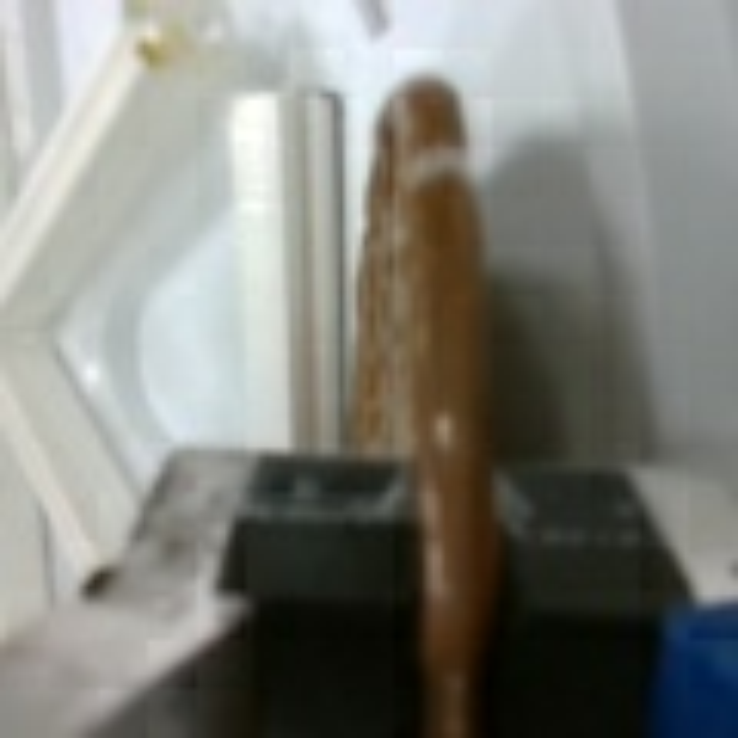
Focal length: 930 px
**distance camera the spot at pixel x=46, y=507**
151 millimeters

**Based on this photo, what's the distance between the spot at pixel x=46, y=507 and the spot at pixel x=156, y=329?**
34 millimeters

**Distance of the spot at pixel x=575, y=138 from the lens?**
77 millimeters

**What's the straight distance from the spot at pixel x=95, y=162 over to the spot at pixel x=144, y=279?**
30 millimeters

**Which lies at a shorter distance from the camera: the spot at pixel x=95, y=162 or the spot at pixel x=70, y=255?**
The spot at pixel x=95, y=162

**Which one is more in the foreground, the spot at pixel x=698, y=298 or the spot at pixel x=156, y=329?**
The spot at pixel x=698, y=298

